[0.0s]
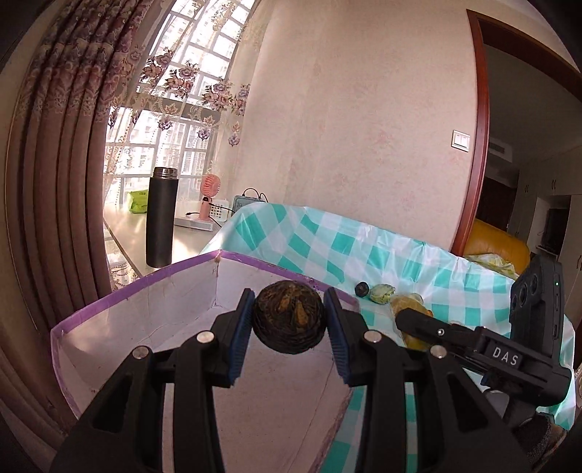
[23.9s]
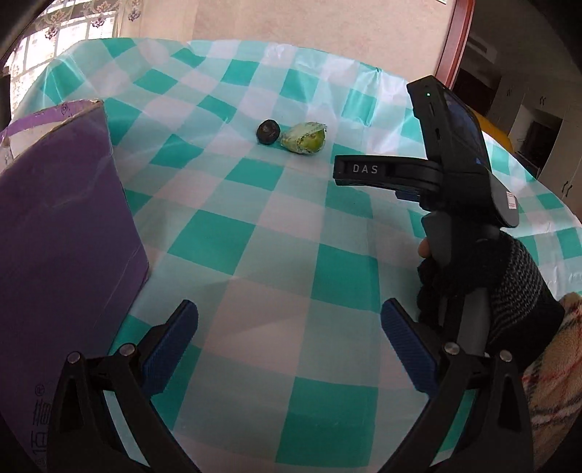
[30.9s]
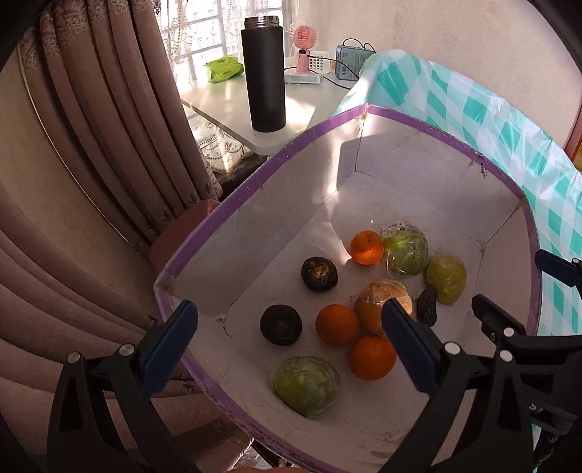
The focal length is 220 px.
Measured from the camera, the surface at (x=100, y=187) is 442 mm away.
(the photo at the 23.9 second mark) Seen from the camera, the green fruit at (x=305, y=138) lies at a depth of 281 mm.
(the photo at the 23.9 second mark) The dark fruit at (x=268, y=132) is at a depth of 306 mm.
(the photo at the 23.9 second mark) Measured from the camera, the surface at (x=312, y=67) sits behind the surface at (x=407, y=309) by 141 mm.
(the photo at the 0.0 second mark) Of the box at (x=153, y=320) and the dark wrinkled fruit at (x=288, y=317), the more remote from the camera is the box.
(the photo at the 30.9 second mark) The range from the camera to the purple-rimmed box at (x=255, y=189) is 175 mm.
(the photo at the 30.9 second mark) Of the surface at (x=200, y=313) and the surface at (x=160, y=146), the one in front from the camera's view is the surface at (x=200, y=313).
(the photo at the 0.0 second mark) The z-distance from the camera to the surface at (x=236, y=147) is 1097 mm.
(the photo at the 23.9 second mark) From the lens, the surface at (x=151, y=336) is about 71 mm away.
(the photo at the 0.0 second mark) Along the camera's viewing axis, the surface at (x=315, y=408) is 231 mm out.
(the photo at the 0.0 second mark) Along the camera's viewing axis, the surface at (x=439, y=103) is 745 mm out.
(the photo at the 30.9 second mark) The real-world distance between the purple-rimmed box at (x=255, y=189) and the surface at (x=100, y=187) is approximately 575 mm.
